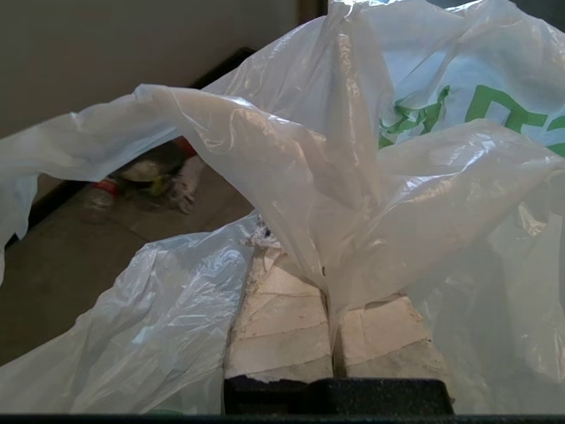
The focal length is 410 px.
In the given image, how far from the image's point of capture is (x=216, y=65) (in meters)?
1.539

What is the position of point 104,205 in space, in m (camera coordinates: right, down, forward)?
(-0.450, -0.018, 1.042)

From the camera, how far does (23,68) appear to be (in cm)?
113.9

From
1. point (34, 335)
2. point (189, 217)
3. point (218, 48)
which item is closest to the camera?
point (34, 335)

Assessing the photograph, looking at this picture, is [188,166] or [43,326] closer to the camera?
[43,326]

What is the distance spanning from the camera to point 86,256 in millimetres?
939

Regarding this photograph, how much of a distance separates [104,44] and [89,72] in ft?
0.334

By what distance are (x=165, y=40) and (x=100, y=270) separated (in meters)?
0.765

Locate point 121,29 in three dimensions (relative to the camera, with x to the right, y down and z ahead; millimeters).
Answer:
(-479, -542, 1211)

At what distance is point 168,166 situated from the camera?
112.5 cm

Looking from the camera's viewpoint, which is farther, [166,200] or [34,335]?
[166,200]

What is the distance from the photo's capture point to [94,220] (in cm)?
101.0

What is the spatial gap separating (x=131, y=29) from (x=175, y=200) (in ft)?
1.869

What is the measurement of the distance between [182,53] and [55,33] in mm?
375

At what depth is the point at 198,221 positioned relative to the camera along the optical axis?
3.258ft

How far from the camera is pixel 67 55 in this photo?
1.254 metres

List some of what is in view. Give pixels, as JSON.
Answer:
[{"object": "trash bag", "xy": [442, 185]}]

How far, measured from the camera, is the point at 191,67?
1434mm
